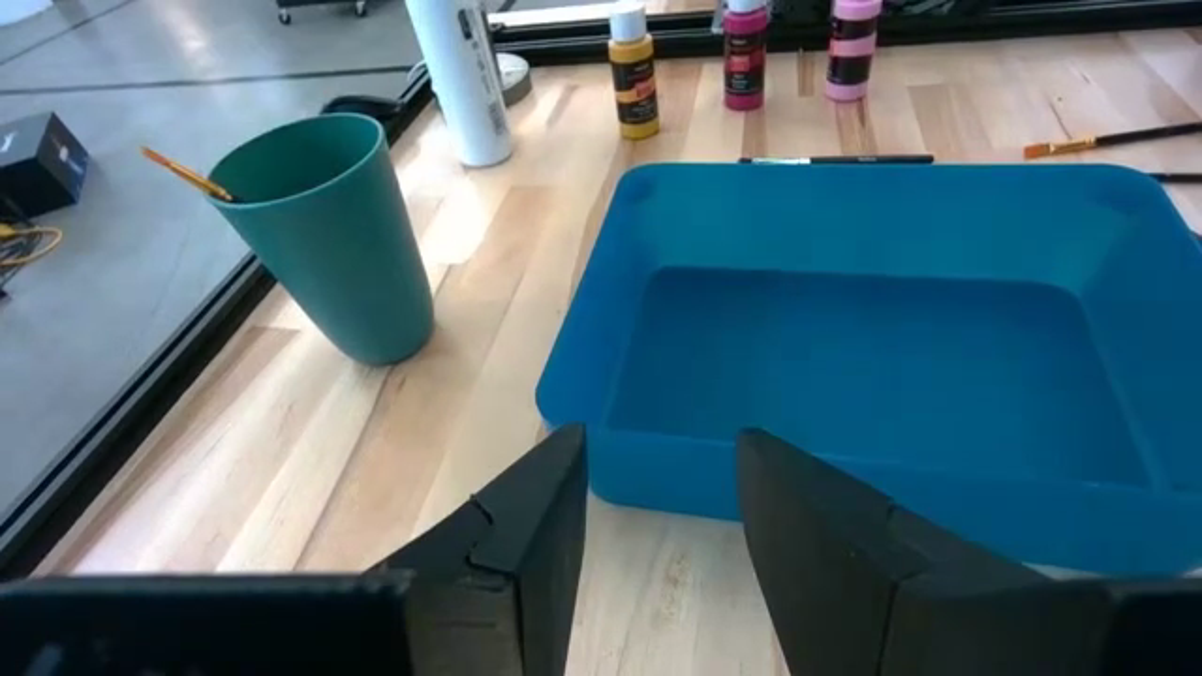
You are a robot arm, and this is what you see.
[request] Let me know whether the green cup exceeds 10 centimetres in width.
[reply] no
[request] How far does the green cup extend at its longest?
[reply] roughly 12.7 centimetres
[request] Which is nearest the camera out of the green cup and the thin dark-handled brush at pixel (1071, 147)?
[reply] the green cup
